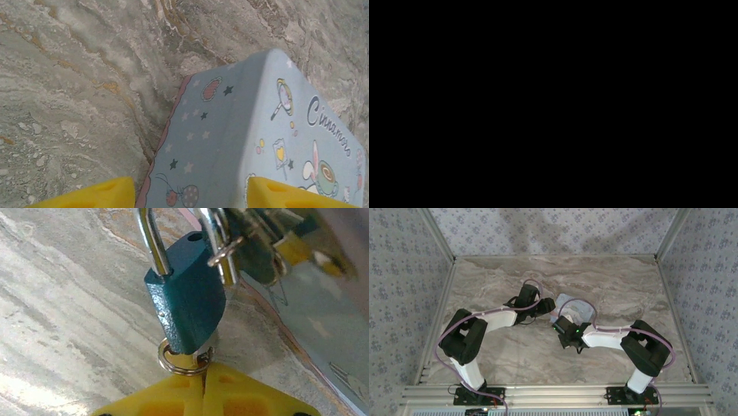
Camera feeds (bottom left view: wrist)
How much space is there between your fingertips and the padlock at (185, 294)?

It's 39mm.

